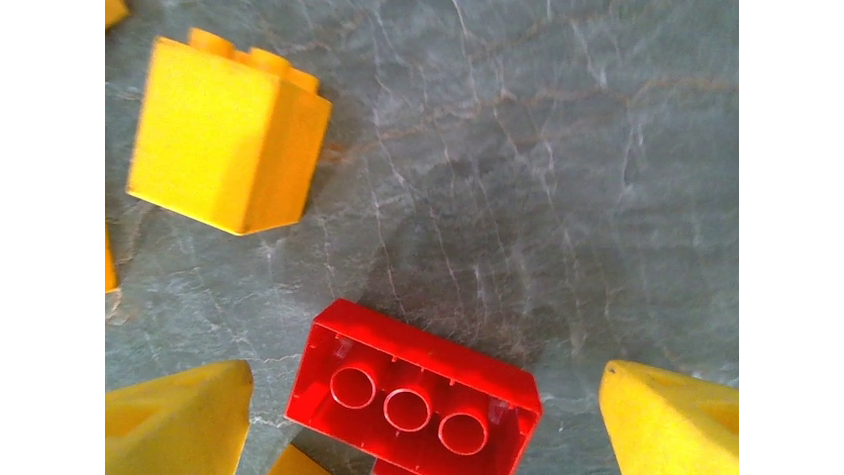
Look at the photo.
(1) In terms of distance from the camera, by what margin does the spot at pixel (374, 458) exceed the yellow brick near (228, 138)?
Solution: 4.3 centimeters
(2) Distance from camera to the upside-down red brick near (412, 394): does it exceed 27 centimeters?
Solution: No
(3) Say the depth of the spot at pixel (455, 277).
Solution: 11.8 centimeters
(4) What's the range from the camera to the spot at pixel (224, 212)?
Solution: 9.1 centimeters
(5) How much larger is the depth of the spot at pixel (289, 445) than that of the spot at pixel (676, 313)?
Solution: 2.5 centimeters
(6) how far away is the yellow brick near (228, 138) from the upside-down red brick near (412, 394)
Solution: 8.3 centimeters
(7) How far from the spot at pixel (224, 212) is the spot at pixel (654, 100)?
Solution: 11.4 centimeters
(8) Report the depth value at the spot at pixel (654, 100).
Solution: 10.3 centimeters
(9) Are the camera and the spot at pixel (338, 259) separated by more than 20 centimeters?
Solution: No
